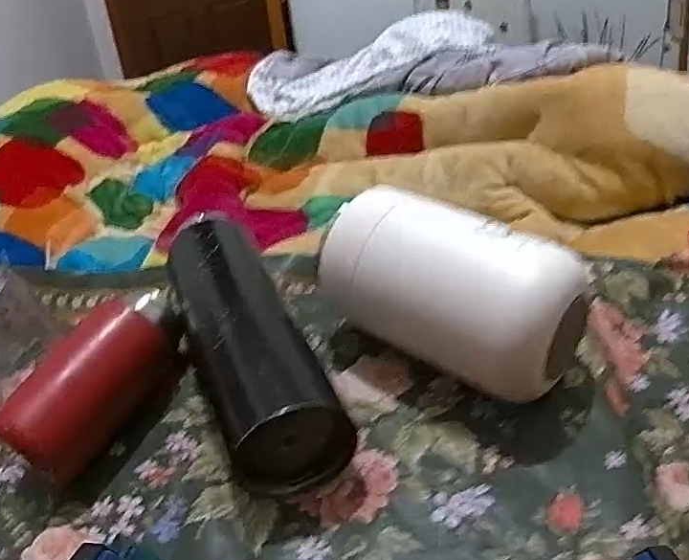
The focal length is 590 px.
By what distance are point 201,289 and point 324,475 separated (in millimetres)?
125

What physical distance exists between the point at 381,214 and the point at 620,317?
7.95 inches

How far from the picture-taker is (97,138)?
871 millimetres

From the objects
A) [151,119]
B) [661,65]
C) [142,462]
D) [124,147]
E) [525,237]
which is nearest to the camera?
[525,237]

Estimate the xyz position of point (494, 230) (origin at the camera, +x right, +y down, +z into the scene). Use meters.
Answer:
(0.073, -0.026, 0.287)

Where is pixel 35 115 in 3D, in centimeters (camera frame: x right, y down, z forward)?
(-50.4, -29.1, 86.0)

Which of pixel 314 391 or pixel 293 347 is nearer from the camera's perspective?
pixel 314 391

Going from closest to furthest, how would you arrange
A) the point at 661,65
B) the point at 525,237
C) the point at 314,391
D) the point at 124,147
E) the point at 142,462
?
the point at 314,391
the point at 525,237
the point at 142,462
the point at 124,147
the point at 661,65

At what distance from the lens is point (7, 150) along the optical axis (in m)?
0.78

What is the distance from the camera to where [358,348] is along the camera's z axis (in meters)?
0.35

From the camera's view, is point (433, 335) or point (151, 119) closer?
point (433, 335)

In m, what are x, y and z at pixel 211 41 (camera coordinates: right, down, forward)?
(-0.633, -1.157, 2.631)

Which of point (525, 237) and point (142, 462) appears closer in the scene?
point (525, 237)

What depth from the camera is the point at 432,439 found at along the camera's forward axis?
29.1 cm

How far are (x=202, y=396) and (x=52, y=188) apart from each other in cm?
55.9

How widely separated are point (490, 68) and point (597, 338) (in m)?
0.54

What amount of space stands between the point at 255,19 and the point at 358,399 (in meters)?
2.62

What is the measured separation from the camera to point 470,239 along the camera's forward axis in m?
0.28

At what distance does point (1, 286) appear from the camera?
1.124 ft

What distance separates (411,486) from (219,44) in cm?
274.2

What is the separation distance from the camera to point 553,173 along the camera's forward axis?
62.3 centimetres

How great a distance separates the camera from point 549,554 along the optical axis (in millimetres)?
228

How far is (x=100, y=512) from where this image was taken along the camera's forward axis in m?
0.28
